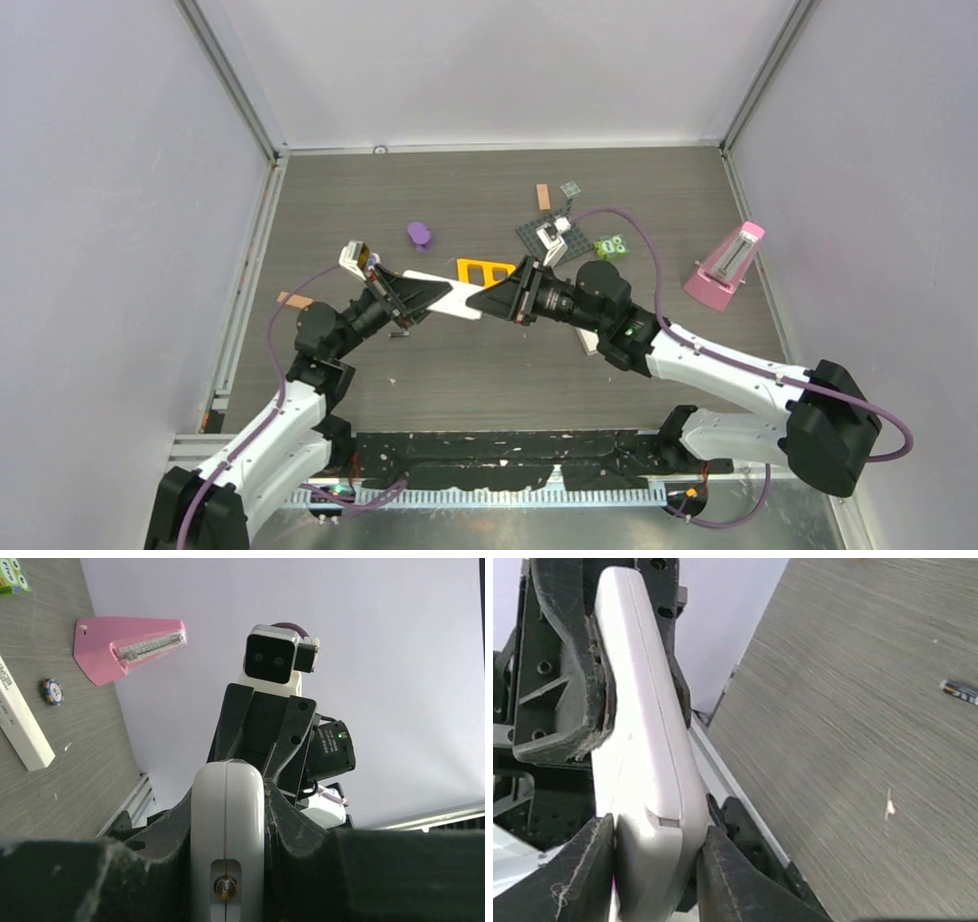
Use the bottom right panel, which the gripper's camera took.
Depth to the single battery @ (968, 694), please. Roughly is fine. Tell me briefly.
Around 376 mm.
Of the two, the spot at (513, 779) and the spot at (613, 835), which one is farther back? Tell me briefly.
The spot at (513, 779) is more distant.
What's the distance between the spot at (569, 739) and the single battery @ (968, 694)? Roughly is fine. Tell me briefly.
Close to 290 mm.
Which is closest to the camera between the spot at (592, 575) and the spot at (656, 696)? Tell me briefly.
Pretty sure it's the spot at (656, 696).
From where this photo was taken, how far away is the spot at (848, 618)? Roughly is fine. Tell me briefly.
It's roughly 520 mm from the lens.
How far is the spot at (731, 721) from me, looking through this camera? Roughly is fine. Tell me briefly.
I'd say 656 mm.
